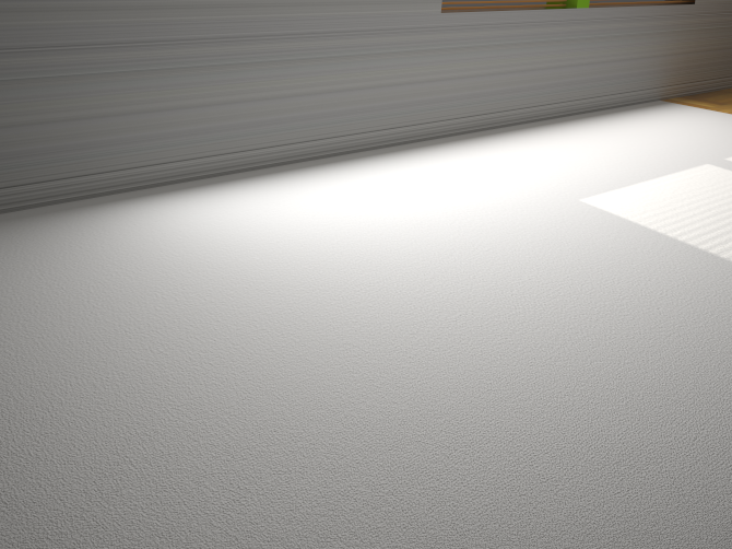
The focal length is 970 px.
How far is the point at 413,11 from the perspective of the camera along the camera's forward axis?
466 cm

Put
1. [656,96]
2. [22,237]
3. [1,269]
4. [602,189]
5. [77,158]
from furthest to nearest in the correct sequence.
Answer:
[656,96] > [602,189] > [77,158] > [22,237] > [1,269]

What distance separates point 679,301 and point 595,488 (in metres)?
1.22

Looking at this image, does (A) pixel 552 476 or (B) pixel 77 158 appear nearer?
(A) pixel 552 476

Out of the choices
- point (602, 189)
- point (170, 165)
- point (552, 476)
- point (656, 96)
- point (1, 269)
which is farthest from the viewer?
point (656, 96)

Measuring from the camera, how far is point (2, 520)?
1809 mm

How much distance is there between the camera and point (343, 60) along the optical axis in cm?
441

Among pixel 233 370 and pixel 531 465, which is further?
pixel 233 370

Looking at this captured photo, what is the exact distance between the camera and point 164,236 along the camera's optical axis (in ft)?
10.9

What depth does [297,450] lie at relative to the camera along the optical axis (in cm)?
212

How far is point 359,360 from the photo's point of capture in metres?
2.55

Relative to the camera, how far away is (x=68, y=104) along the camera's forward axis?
3.46 metres

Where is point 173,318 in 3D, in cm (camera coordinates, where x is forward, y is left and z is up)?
(269, 53, -12)

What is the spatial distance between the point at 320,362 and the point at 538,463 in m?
0.63

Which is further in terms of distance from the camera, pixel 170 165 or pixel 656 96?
pixel 656 96

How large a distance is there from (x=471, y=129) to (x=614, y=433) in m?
3.19

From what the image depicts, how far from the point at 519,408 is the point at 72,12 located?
2128 millimetres

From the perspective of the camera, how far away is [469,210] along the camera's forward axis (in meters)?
3.89

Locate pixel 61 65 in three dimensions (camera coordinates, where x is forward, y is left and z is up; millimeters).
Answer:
(3388, 1101, 752)

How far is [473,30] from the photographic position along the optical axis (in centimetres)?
504

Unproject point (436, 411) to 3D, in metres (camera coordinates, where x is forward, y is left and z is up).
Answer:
(2.33, -0.16, -0.32)

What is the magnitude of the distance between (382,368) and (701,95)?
5421 millimetres

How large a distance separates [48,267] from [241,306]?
0.66 m
